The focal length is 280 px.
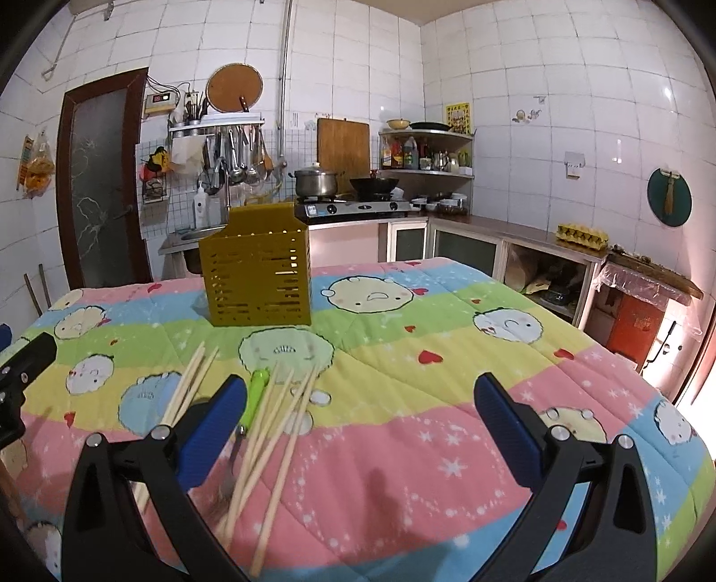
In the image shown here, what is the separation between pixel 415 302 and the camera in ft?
1.379

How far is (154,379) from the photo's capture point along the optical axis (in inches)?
9.52

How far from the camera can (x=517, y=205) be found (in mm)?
1664

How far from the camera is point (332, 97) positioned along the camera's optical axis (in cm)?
162.7

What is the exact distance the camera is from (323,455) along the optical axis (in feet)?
0.595

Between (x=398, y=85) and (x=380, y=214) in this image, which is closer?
(x=380, y=214)

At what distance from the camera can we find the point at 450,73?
5.620 feet

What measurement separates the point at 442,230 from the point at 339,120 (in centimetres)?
108.7

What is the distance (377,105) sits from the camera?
1.838 m

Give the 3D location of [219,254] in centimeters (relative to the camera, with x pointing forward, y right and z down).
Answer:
(33.5, -18.8, -5.3)

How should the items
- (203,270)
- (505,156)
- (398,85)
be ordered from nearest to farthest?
(203,270) → (505,156) → (398,85)

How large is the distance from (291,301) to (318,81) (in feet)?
6.287

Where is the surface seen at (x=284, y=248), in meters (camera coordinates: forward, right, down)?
(0.346, -0.096, -0.059)

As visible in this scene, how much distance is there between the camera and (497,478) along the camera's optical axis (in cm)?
14.6

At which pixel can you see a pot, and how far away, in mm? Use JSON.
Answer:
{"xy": [316, 181], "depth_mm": 1406}

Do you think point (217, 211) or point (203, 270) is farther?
point (217, 211)

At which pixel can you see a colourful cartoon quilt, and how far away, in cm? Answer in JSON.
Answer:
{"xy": [403, 358], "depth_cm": 29.5}

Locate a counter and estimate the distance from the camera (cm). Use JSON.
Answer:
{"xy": [537, 237], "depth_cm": 122.8}

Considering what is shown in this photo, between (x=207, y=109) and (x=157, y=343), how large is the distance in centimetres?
161.6

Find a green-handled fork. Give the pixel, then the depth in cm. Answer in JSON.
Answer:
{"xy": [253, 399], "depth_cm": 23.3}

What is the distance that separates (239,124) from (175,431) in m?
1.778
